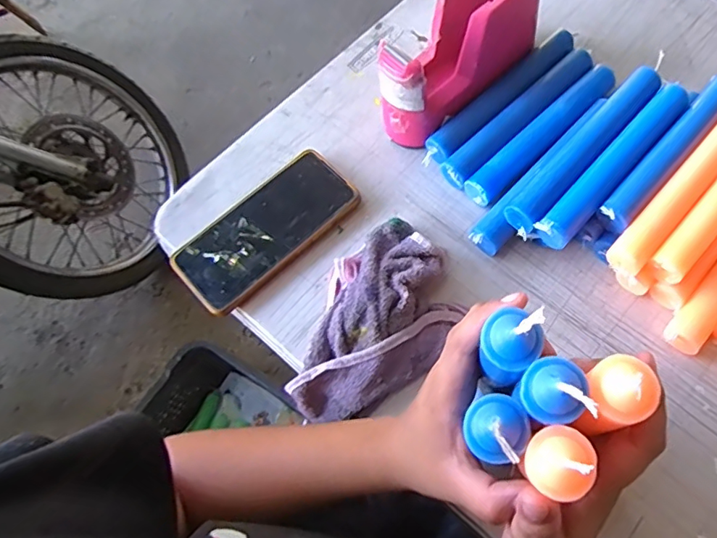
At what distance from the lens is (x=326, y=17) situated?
1648 mm

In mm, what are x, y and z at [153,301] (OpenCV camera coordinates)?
(-472, 80, 1312)

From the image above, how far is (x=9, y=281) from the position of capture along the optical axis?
113.9 cm

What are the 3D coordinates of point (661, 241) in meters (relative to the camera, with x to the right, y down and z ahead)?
(0.241, -0.023, 0.375)

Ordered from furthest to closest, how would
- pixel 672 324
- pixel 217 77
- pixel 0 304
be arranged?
1. pixel 217 77
2. pixel 0 304
3. pixel 672 324

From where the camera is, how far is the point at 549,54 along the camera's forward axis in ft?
1.63

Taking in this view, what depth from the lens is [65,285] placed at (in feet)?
3.88

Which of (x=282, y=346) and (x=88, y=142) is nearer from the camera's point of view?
(x=282, y=346)

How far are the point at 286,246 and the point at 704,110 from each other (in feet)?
1.28

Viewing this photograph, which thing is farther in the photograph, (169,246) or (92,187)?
(92,187)

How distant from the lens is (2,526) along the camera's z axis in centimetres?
24.7

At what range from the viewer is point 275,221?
48.2 cm

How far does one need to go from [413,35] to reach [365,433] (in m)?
0.43

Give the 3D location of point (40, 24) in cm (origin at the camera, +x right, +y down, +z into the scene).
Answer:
(-90.1, -70.8, 168.4)

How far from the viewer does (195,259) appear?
481mm

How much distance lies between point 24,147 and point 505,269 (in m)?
0.97

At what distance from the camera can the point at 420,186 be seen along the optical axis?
0.48 m

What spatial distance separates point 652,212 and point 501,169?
13.5cm

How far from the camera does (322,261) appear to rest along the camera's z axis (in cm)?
46.9

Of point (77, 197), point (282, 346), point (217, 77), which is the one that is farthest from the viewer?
point (217, 77)

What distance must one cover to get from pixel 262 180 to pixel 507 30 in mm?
266

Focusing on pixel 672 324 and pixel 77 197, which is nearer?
pixel 672 324

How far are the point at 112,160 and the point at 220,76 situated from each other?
487 mm
